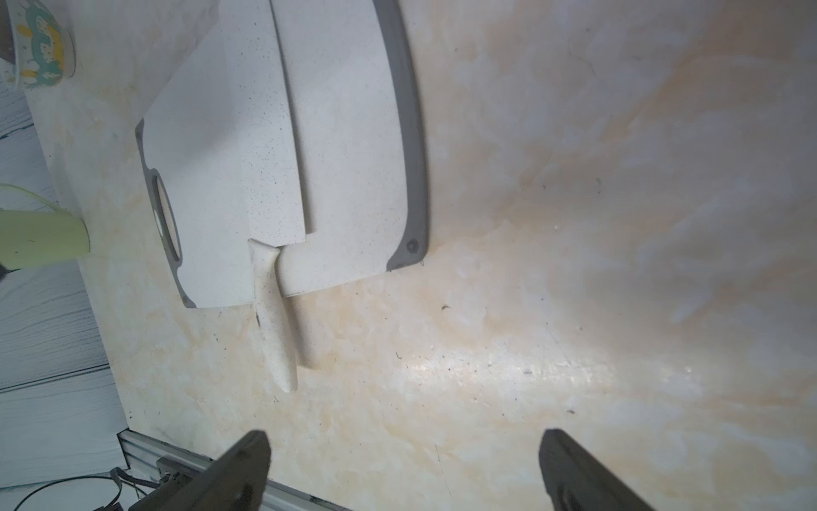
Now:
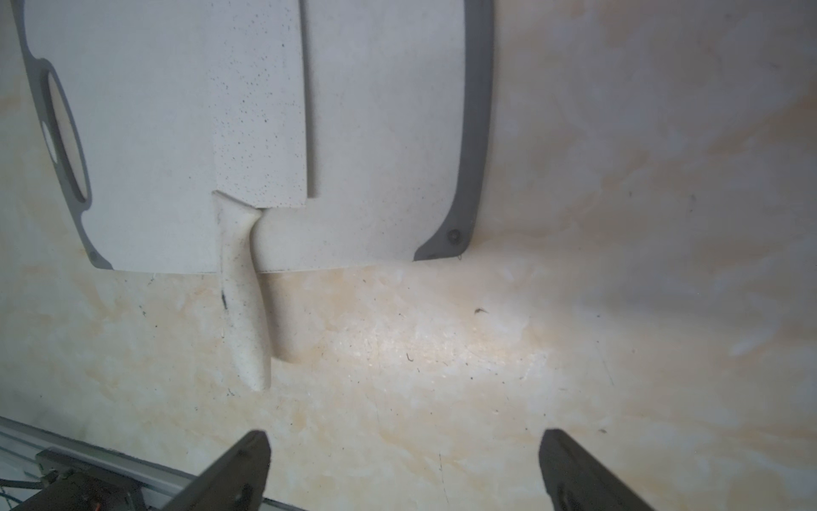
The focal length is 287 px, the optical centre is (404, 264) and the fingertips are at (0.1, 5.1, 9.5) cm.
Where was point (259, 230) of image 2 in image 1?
[281, 263]
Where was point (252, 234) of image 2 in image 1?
[276, 267]
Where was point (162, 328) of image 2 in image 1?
[229, 350]
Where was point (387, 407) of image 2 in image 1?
[388, 402]
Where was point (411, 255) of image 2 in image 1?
[384, 266]
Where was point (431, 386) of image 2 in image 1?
[419, 380]
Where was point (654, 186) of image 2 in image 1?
[563, 177]
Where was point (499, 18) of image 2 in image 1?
[418, 75]
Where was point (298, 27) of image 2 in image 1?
[289, 114]
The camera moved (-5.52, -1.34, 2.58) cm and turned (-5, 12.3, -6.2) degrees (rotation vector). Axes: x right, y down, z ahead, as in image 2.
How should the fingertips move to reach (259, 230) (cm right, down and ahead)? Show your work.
Same point in image 1: (281, 263)
Lens distortion: small
With the camera's turn undone = (281, 263) rotated by (5, -12.3, 6.2) degrees = (201, 217)
Shift in x = 201 - 259 = -58 px
Pixels from centre = 201 - 404 = -203 px
Depth = (focal length * move right - pixels from centre * move ahead) / shift = (287 * (-5.52) - (-203) * 2.58) / (-58) = (-1584.24 - (-523.74)) / (-58) = -1060.5 / (-58) = 18.3 cm
Right of the camera: about -9.2 cm
Down from the camera: about -2.0 cm
Offset = (right, down, depth) - fingertips = (-9.2, -2.0, 18.3) - (0.1, 5.1, 9.5) = (-9.3, -7.1, 8.8) cm
Between the fingers? no
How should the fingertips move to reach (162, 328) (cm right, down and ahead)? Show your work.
Same point in image 1: (229, 350)
Lens distortion: small
With the camera's turn undone = (229, 350) rotated by (5, -12.3, 6.2) degrees = (127, 310)
Shift in x = 127 - 162 = -35 px
Pixels from centre = 127 - 404 = -277 px
Depth = (focal length * move right - pixels from centre * move ahead) / shift = (287 * (-5.52) - (-277) * 2.58) / (-35) = (-1584.24 - (-714.66)) / (-35) = -869.58 / (-35) = 24.8 cm
Right of the camera: about -21.0 cm
Down from the camera: about 5.2 cm
Offset = (right, down, depth) - fingertips = (-21.0, 5.2, 24.8) - (0.1, 5.1, 9.5) = (-21.1, 0.1, 15.3) cm
Between the fingers? no
